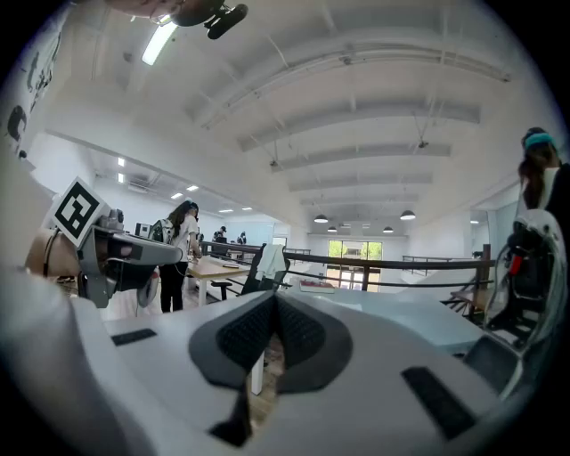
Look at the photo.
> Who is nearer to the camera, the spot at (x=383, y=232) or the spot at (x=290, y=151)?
spot at (x=290, y=151)
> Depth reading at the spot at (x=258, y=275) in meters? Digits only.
1.36
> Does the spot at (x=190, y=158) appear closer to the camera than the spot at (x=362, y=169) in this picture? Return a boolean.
True
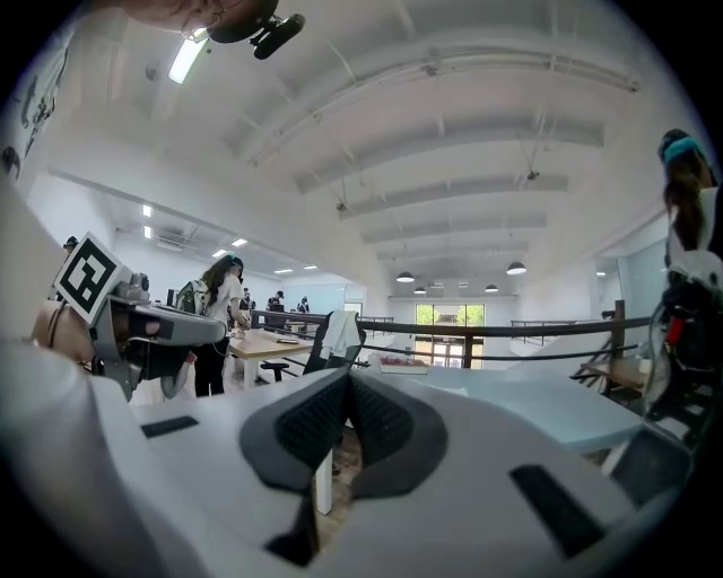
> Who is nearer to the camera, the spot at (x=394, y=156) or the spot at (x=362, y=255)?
spot at (x=394, y=156)
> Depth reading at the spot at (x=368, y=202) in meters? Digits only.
3.75
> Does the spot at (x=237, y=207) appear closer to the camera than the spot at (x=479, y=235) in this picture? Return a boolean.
True
